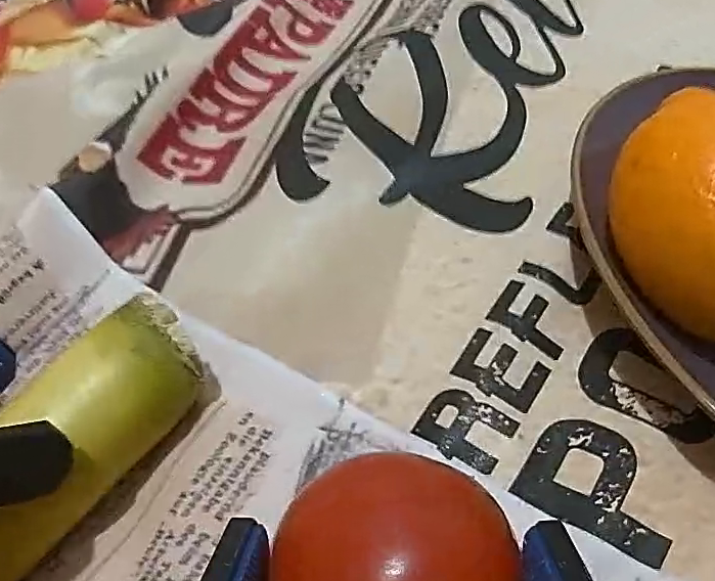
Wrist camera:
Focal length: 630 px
- From the camera's point of view, is the point at (330, 121) more than 0.1 m away? Yes or no?
- Yes.
- I want to know how far the point at (85, 417) is from the camera.
- The point at (85, 417) sits about 0.139 m away.
- Can you measure the point at (482, 144) to the point at (666, 475)?
- Around 0.127 m, point to point.
- Would you say the point at (666, 475) is behind the point at (482, 144), depth-wise, from the camera's view? Yes or no?
- No.
- How far does the point at (369, 167) lie from the point of view of this shot?
- About 0.210 m from the camera.
- I need to know if the point at (454, 412) is closer than 0.21 m to the camera. Yes or no?
- Yes.
